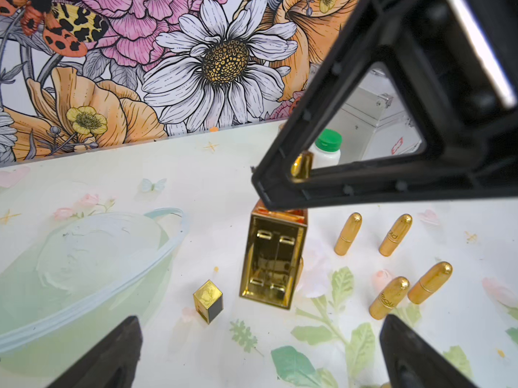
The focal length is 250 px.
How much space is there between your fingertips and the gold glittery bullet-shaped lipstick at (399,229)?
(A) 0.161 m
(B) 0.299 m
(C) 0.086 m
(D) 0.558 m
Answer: B
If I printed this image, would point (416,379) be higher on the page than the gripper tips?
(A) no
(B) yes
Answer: A
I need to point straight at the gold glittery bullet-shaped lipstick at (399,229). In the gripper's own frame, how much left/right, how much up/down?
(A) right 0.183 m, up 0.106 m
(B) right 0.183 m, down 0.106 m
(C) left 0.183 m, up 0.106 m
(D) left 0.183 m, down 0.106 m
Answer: B
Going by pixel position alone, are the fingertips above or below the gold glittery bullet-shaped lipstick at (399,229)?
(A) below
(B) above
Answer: A
